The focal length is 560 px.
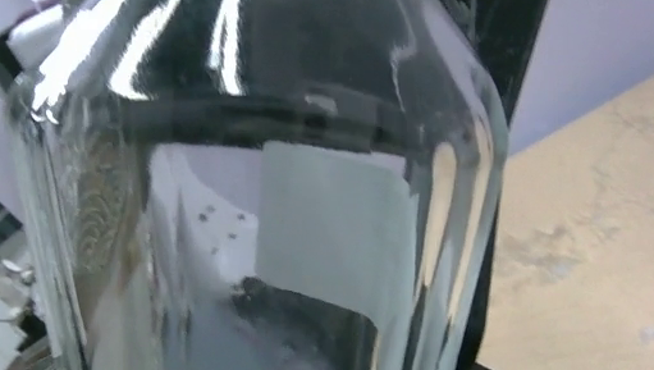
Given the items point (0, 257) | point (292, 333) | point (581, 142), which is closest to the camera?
point (292, 333)

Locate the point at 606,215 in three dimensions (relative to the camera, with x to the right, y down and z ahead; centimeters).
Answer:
(25.7, 2.9, 54.7)

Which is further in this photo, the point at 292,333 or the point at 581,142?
the point at 581,142

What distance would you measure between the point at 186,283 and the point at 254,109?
0.085ft

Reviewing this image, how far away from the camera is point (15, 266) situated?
4.422ft

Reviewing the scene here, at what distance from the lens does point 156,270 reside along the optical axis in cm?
7.3

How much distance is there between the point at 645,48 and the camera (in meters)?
0.688

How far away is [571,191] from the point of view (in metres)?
0.607

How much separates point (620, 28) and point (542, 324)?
0.386 metres

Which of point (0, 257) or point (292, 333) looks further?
point (0, 257)

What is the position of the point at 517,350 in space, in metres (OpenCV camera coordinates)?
(0.158, 0.139, 0.482)

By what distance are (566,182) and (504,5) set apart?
55.0 centimetres

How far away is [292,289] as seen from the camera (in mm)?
75

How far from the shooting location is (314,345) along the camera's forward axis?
0.257ft

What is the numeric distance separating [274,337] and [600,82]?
0.726 meters

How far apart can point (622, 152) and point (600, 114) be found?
95 mm

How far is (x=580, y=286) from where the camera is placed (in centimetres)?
49.7

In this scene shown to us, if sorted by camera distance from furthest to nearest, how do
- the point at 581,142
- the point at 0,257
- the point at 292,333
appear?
the point at 0,257
the point at 581,142
the point at 292,333

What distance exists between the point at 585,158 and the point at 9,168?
88.0cm

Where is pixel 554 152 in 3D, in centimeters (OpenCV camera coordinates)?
(26.1, -3.7, 67.8)

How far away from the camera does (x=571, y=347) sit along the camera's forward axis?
1.484ft

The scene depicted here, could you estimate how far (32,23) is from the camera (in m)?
0.393

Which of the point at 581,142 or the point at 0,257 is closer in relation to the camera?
the point at 581,142
